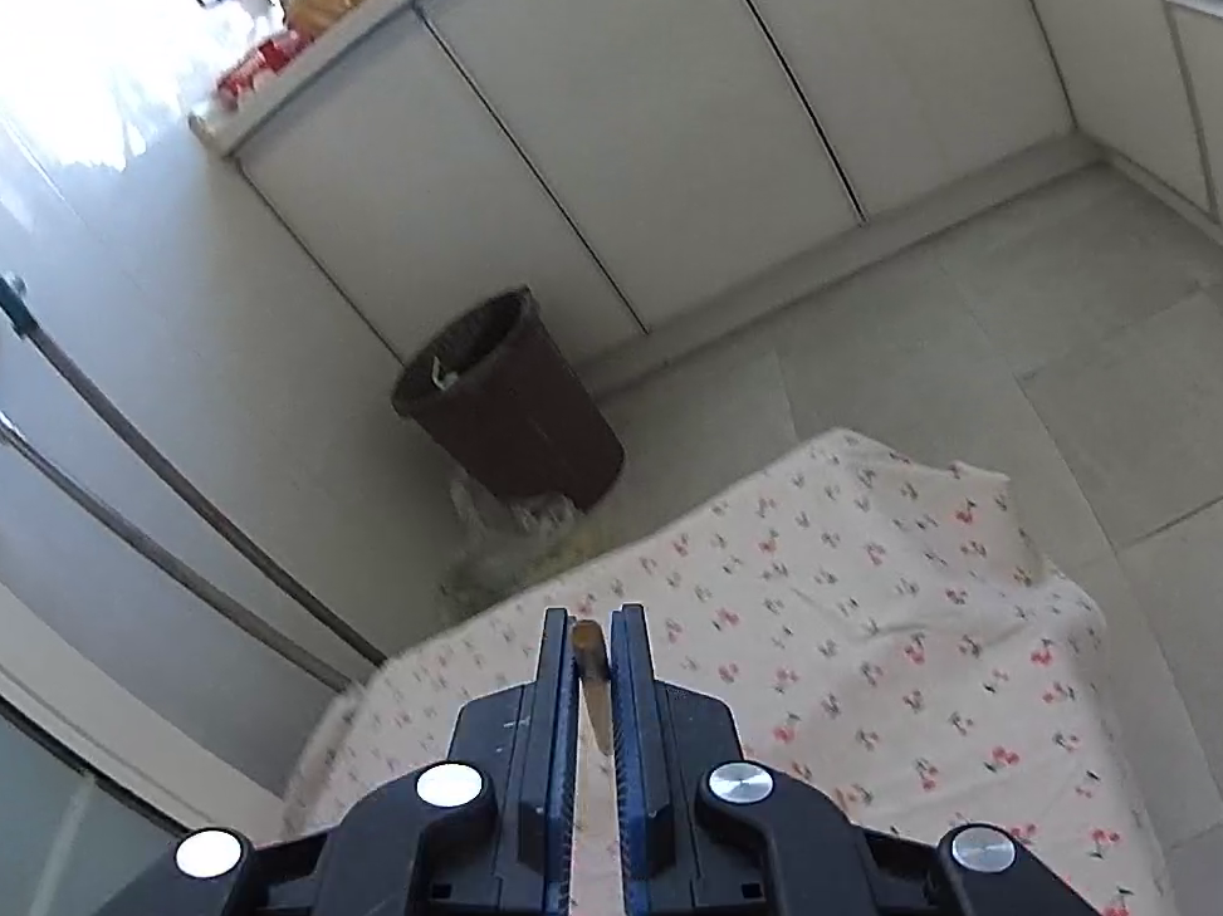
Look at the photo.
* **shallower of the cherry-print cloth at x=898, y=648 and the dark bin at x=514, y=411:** the cherry-print cloth
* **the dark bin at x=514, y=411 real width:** 21.4 cm
